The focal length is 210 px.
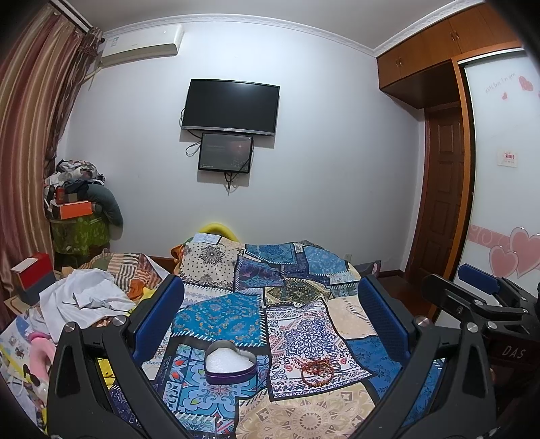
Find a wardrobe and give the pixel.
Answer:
(500,189)

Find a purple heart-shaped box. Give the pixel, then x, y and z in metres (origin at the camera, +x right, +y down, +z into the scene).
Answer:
(230, 363), at (-0.074, 0.269, 0.309)

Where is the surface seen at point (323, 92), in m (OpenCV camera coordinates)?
(0.475, -1.132, 1.583)

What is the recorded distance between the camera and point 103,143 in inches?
51.79

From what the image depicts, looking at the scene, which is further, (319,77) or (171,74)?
(319,77)

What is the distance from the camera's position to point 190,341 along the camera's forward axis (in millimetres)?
356

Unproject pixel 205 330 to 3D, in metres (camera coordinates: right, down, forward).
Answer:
(-0.148, 0.255, 0.403)

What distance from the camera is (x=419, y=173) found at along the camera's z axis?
6.192ft

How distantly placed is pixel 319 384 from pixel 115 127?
208.4 centimetres

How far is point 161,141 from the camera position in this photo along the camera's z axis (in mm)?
1439

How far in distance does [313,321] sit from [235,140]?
1383 millimetres

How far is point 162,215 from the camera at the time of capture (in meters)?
1.554

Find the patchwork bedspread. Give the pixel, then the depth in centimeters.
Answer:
(297,324), 44.3 centimeters

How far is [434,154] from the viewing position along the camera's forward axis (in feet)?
5.366

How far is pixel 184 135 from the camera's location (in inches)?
57.84

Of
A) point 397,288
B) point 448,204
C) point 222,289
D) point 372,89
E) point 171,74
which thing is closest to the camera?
point 222,289

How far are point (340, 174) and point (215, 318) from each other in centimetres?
162.7

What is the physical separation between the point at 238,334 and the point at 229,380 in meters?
0.149

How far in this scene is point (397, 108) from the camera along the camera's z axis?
1740 mm

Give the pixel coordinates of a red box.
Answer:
(32, 274)

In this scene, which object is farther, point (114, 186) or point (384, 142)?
point (384, 142)
